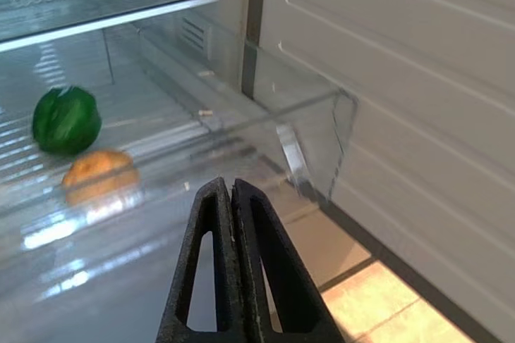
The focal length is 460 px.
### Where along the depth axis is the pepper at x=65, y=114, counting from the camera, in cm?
~55.4 centimeters.

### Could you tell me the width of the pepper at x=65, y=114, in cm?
~8.2 centimeters.

